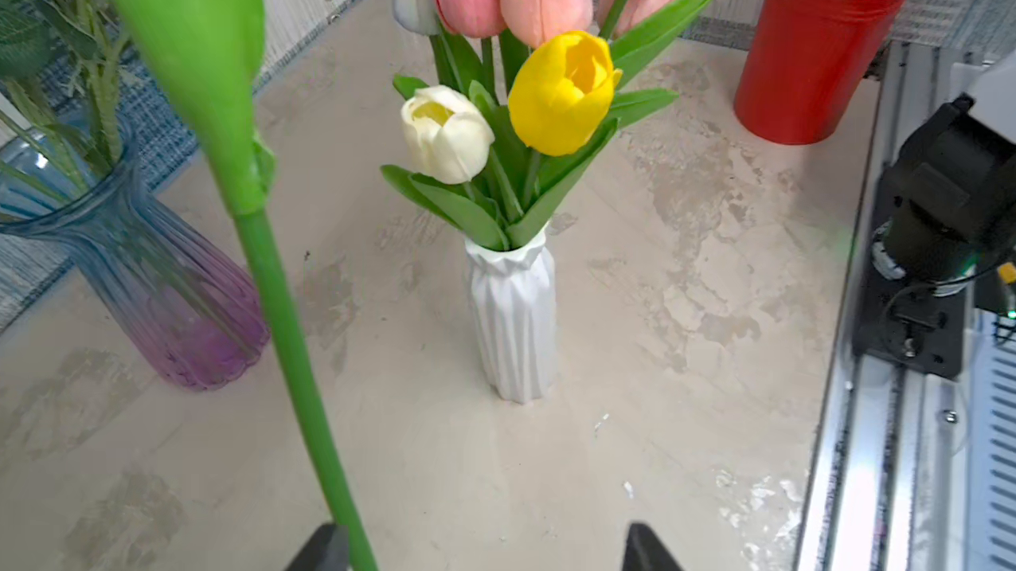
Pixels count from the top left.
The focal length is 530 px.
The white vase appears at a camera distance of 31.4cm.
The white tulip @ (447, 132) is approximately 3.5cm in width.
The range from the camera to the white tulip @ (447, 132) is 18.7cm.
